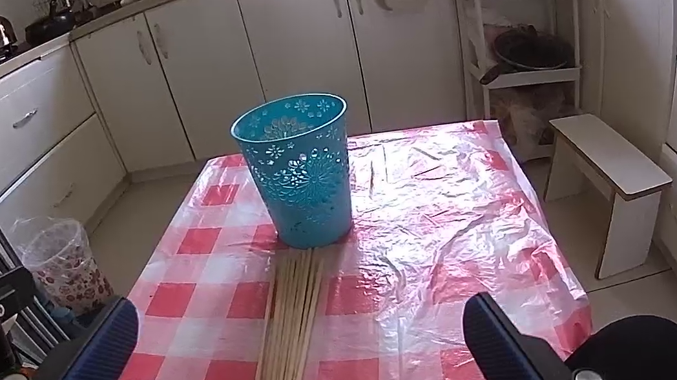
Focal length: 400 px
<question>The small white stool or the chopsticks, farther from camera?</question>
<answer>That would be the small white stool.</answer>
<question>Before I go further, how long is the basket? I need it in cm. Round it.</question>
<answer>About 19cm.</answer>
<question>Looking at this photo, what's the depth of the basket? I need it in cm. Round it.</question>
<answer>Roughly 42cm from the viewpoint.</answer>
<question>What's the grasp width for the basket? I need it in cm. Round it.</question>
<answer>11cm or so.</answer>
